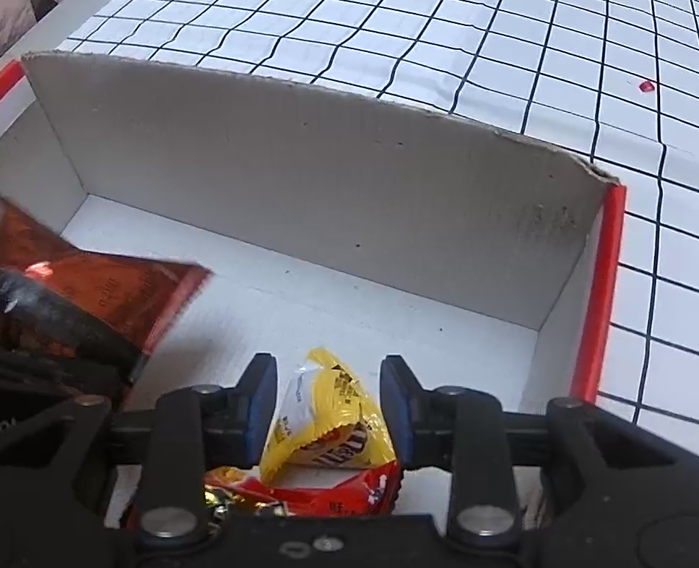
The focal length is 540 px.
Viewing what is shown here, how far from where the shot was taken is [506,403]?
0.756 feet

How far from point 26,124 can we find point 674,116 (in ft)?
1.354

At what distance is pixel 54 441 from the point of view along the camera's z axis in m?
0.080

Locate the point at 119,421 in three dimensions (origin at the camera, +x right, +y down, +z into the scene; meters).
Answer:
(-0.041, 0.025, 0.088)

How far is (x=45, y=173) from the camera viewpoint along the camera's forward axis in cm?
26.2

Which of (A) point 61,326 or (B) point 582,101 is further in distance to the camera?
(B) point 582,101

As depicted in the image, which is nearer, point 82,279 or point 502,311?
point 82,279

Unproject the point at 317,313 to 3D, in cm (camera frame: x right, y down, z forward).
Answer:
(-1.5, 1.4, 25.8)

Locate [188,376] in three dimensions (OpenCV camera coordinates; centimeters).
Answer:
(-7.5, 4.4, 24.4)

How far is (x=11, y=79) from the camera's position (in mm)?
215

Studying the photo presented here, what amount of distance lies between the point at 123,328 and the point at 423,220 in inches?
4.82

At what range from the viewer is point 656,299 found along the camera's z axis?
0.824 ft

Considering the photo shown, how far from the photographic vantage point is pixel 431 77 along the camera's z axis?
0.344 metres

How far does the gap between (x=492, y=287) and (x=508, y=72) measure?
0.644ft

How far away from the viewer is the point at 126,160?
0.842 ft

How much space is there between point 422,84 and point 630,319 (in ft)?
0.663

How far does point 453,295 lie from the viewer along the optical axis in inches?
9.78

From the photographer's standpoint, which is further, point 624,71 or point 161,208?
point 624,71

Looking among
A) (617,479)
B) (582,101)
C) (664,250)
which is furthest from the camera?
(582,101)

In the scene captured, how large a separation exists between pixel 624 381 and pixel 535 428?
173 millimetres

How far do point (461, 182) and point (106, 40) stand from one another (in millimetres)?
369

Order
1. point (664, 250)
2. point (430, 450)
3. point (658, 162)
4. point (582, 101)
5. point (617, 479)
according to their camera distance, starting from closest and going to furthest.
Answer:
point (617, 479) < point (430, 450) < point (664, 250) < point (658, 162) < point (582, 101)

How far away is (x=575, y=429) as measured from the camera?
3.23 inches
